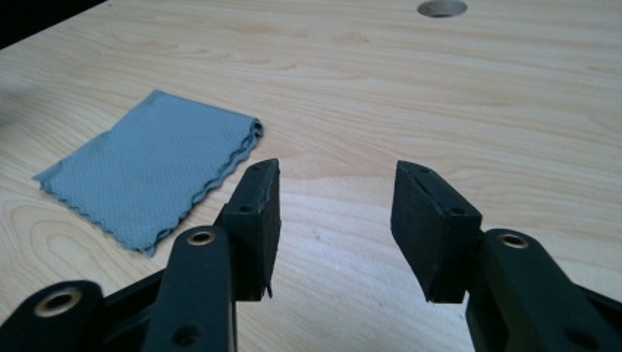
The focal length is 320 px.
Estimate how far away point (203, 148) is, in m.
0.233
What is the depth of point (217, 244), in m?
0.069
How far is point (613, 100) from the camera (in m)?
0.206
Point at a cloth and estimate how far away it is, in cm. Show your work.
Location: (132, 179)
Edges: (89, 219), (202, 104)
Apparent size = sqrt((202 - 89)^2 + (219 - 104)^2) = 161 px
Physical size: about 11.7 cm
Distance = focal length * physical size / apparent size = 320 * 11.7 / 161 = 23.3 cm
